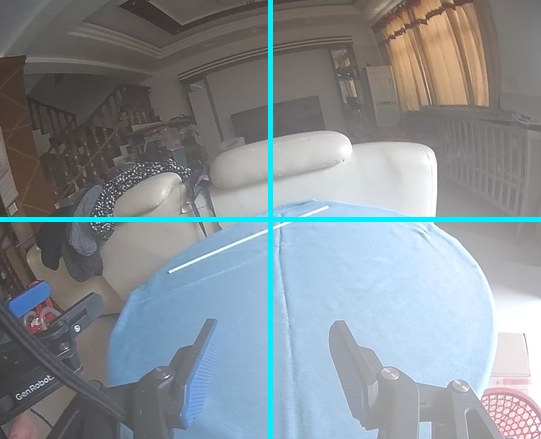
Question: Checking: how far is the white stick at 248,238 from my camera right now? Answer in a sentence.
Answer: It's 78.0 centimetres away.

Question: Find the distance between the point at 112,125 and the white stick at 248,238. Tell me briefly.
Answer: approx 370.6 centimetres

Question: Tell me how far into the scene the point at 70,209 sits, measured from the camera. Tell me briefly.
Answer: 103.6 centimetres.

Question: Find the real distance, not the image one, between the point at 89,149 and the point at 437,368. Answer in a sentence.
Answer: They're about 369.2 centimetres apart.

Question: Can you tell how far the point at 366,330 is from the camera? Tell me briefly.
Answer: 35.3 centimetres or so.

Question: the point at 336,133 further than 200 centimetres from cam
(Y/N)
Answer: N

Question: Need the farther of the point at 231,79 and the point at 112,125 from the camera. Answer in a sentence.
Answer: That's the point at 231,79.

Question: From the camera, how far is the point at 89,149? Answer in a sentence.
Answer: It's about 258.9 centimetres away.

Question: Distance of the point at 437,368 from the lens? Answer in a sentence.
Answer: Its depth is about 24.7 centimetres.

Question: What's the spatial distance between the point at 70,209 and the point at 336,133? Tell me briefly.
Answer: About 133.7 centimetres, straight-line.

